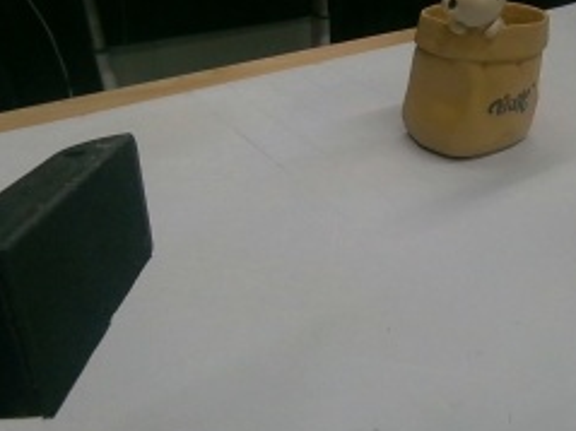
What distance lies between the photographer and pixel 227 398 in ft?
0.59

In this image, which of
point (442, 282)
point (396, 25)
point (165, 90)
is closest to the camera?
point (442, 282)

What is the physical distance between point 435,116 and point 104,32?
1.53 meters

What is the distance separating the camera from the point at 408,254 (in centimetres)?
23.4

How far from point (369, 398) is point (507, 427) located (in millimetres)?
44

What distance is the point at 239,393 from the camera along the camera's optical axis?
18.0 centimetres

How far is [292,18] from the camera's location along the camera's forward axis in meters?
1.84

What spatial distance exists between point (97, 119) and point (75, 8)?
4.365 ft

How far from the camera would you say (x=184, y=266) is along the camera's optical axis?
0.24 meters

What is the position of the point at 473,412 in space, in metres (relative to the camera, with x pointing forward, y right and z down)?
(0.164, 0.060, 0.064)

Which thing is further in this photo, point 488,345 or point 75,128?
point 75,128

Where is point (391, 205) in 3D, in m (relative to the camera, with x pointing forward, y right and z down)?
(0.268, 0.054, -0.005)

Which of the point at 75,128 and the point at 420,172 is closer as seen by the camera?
the point at 420,172

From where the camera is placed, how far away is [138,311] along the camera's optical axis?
21.8 centimetres

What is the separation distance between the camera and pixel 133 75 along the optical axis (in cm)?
170.0

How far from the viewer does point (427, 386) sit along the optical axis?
0.17 meters

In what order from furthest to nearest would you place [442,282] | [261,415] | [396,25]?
[396,25] > [442,282] > [261,415]

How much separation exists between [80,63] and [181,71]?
0.30 metres

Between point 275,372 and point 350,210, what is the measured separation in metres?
0.10

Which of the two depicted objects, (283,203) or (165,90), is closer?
(283,203)

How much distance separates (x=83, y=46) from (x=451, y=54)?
1.52 m

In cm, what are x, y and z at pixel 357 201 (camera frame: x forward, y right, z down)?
(27.5, 3.7, -0.8)

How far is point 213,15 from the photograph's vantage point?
1.73 metres
